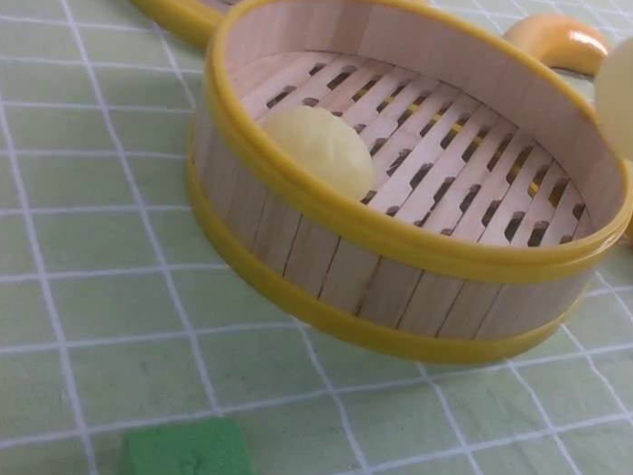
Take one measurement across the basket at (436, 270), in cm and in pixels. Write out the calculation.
Real size ≈ 18.7 cm
Opposite edges: (203, 89), (592, 267)
Size in the image = √((592 − 203)² + (267 − 89)²) = 428 px
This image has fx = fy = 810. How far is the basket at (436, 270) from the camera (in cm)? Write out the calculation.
Distance from the camera = focal length × real size / size in the image = 810 × 18.7 / 428 = 35.4 cm
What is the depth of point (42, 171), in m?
0.37
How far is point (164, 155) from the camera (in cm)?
40.3
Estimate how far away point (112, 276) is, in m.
0.34
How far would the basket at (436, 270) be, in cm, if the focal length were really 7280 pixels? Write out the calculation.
Distance from the camera = focal length × real size / size in the image = 7280 × 18.7 / 428 = 318.1 cm
